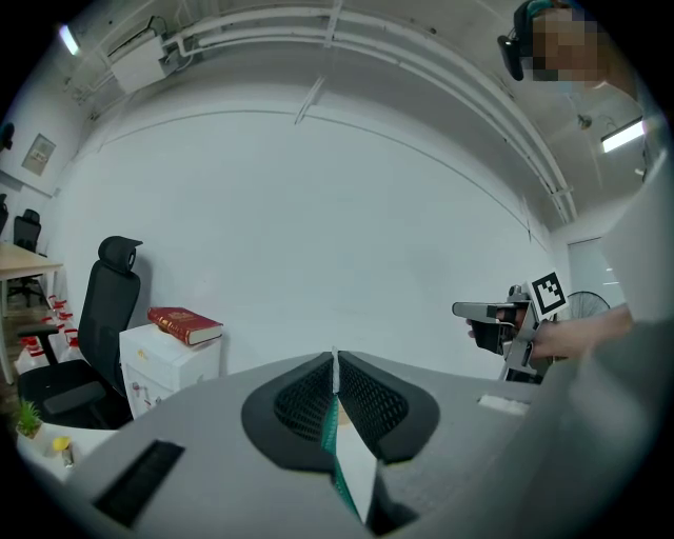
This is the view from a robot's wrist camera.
What's the depth to the point at (374, 156) in centimetres? Reply in plain English.

The point at (374, 156) is at a depth of 81.6 centimeters.

What's the distance to the point at (243, 142) from the camera position in centimetres? Reply in plain English.

The distance between the lens and the point at (243, 142) is 70.1 centimeters.

Of the two, the point at (305, 131) and the point at (201, 194), which one is farther back? Reply in plain English.

Ranking the point at (305, 131) and the point at (201, 194) by depth, the farther comes out as the point at (305, 131).

Need depth of the point at (393, 164) from the camera. (Unit: centimetres) Reply in plain English.

The estimated depth of the point at (393, 164) from the camera is 83.1 centimeters.

Range to the point at (215, 216) in centimetres? Reply in plain English.

Along the camera's viewing axis, the point at (215, 216) is 64.1 centimeters out.

